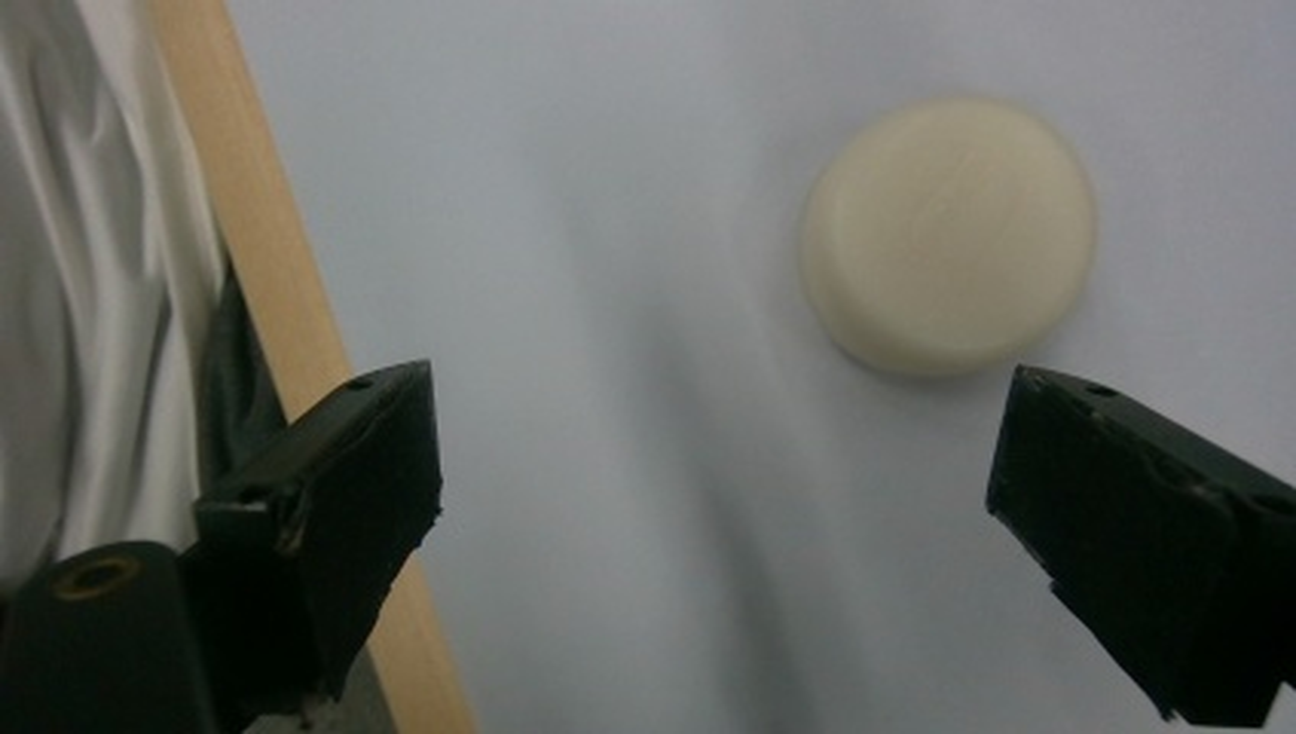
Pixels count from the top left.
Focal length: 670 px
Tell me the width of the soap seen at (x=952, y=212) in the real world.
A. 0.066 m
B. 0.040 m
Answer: A
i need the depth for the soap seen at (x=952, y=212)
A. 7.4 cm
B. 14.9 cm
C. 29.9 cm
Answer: B
